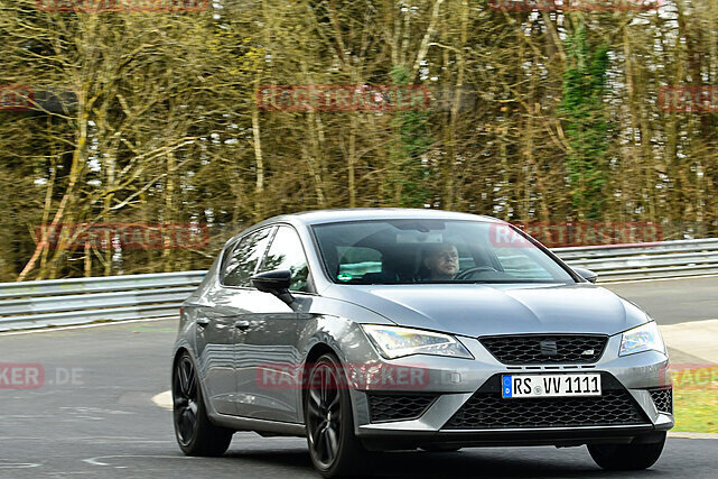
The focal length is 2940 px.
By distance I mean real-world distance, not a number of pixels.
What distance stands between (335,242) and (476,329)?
9.27 feet

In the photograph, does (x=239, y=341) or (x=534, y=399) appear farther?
(x=239, y=341)

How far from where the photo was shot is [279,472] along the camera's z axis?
1788cm

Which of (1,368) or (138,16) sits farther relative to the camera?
(138,16)

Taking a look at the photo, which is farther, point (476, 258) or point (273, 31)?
point (273, 31)

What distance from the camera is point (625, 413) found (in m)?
16.2

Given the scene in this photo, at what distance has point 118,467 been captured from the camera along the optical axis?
1845 centimetres

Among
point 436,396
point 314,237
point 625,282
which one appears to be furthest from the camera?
point 625,282

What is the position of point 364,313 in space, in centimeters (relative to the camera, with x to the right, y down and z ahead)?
(3, 41, 1629)

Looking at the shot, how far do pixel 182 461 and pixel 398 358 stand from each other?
167 inches

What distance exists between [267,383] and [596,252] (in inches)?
1883

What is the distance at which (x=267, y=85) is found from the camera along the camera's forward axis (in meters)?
71.9

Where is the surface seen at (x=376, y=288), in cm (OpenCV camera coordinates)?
(10, 28, 1701)

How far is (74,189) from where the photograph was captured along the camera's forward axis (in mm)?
68843

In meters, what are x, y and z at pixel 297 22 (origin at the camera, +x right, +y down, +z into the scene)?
(-1.53, -5.38, 73.36)

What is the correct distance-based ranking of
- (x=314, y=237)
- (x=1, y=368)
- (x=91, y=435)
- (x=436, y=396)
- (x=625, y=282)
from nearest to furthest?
(x=436, y=396) → (x=314, y=237) → (x=91, y=435) → (x=1, y=368) → (x=625, y=282)

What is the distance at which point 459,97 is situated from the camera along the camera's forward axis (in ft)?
259

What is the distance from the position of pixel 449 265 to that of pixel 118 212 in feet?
169

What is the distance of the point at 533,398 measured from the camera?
15702 millimetres

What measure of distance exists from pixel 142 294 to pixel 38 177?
13428 mm

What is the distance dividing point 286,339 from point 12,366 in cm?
2410

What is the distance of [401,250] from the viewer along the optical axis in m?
18.2

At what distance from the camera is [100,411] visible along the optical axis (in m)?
30.0
